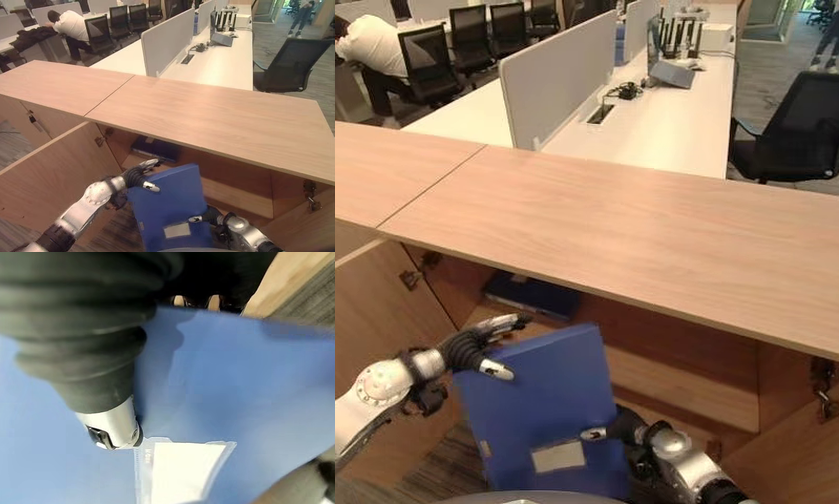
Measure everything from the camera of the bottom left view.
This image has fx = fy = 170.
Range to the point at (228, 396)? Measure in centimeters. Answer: 10.8 cm
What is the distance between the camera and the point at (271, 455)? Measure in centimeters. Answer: 16.3 cm
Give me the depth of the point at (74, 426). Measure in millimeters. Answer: 110 mm
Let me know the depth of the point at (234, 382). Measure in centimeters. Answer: 10.2 cm
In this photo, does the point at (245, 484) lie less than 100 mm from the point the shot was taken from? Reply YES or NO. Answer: NO
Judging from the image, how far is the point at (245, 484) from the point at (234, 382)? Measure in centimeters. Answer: 15.4 cm
